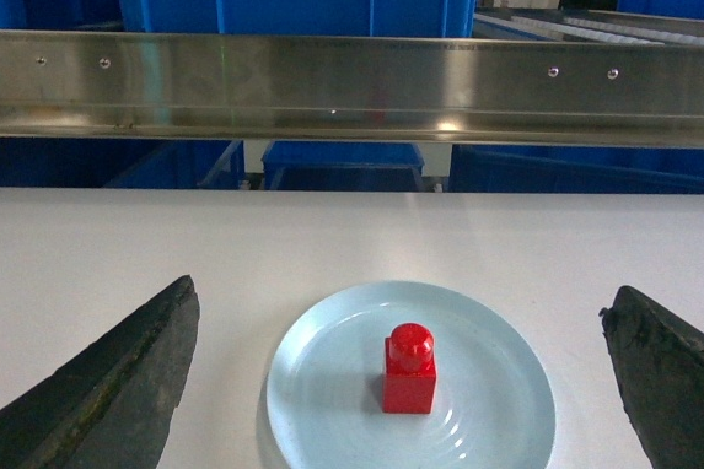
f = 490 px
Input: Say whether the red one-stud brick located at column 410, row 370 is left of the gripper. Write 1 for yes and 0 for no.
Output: 0
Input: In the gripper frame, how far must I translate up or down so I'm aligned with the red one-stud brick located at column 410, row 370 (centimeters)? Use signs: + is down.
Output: 17.0
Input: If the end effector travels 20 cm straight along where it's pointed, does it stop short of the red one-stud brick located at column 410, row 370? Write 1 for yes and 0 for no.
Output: 0
